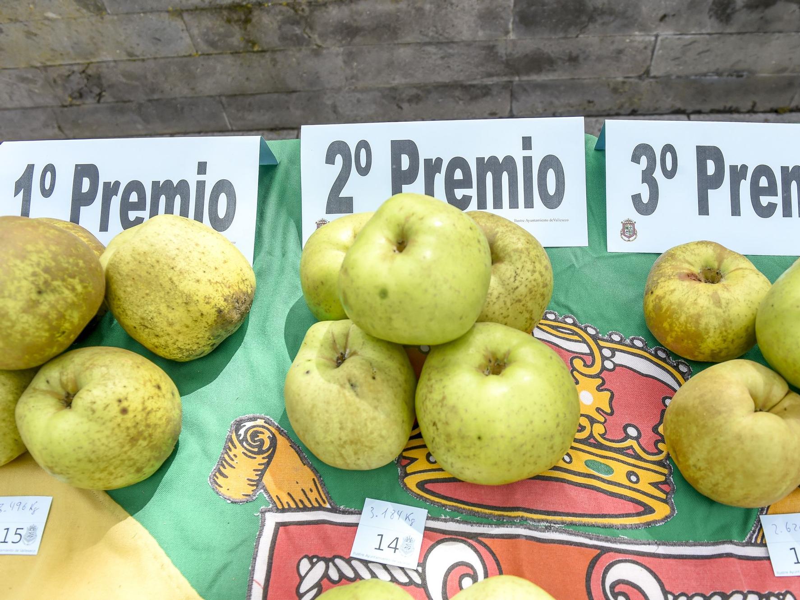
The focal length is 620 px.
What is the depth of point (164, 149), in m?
0.66
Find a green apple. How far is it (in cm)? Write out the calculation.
Position in the image: (100, 418)
Edge pixels: (15, 418), (179, 416)
Apparent span = √((179 - 15)² + (418 - 416)²) = 164 px
Real span ≈ 12.6 cm
Depth = focal length × real span / apparent span = 620 × 12.6 / 164 = 47.6 cm
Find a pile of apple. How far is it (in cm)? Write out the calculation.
Position in the image: (436, 310)
Edge pixels: (317, 231), (550, 467)
Apparent span = √((550 - 317)² + (467 - 231)²) = 332 px
Real span ≈ 24.1 cm
Depth = focal length × real span / apparent span = 620 × 24.1 / 332 = 45.0 cm
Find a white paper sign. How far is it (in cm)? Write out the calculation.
Position in the image: (452, 171)
Edge pixels: (300, 163), (584, 176)
Apparent span = √((584 - 300)² + (176 - 163)²) = 284 px
Real span ≈ 29.6 cm
Depth = focal length × real span / apparent span = 620 × 29.6 / 284 = 64.6 cm
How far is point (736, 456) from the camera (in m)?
0.46
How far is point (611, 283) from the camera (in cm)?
62.5
